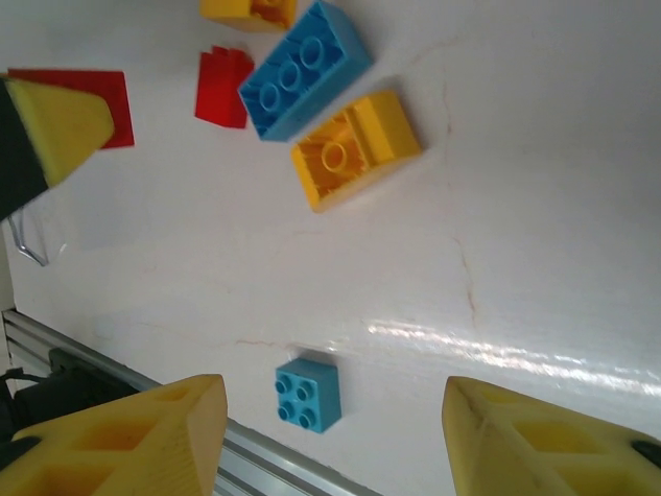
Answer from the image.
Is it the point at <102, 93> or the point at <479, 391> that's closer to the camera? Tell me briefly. The point at <479, 391> is nearer the lens.
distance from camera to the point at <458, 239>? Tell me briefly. Approximately 17.8 cm.
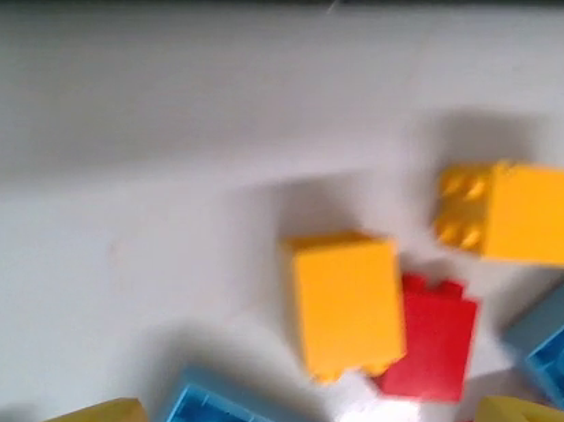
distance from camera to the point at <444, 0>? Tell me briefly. Approximately 16.6 cm.
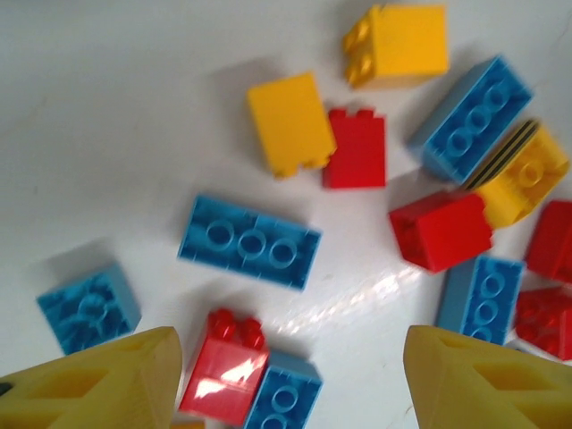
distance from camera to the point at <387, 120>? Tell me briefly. Approximately 19.9 cm.
